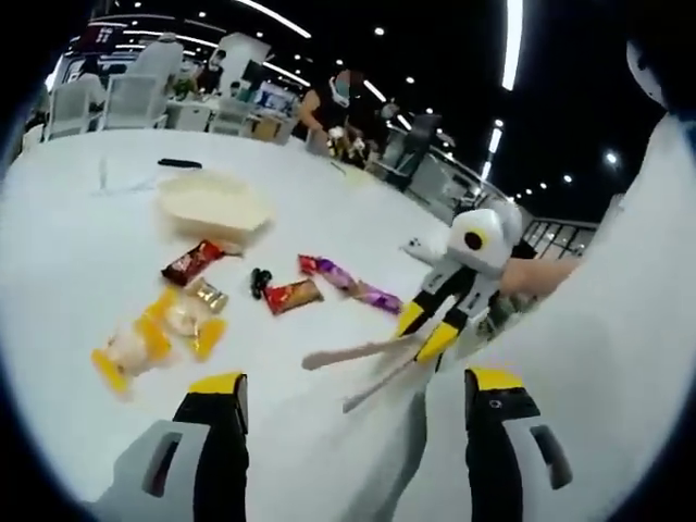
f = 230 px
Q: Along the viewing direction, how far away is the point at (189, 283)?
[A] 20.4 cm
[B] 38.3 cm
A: [A] 20.4 cm
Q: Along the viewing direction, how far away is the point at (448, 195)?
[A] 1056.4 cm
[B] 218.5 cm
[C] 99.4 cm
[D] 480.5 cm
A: [D] 480.5 cm
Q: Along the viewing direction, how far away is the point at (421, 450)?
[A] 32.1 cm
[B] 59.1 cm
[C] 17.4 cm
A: [C] 17.4 cm
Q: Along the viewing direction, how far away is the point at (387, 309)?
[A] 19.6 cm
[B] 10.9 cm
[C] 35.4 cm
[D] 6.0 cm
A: [C] 35.4 cm
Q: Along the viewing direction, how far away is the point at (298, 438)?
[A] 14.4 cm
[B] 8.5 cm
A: [A] 14.4 cm
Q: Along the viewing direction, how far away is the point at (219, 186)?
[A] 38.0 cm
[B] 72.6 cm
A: [A] 38.0 cm
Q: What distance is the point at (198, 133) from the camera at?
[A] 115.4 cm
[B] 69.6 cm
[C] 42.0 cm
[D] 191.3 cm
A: [B] 69.6 cm
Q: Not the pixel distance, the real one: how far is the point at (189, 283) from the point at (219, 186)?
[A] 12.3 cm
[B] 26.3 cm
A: [B] 26.3 cm
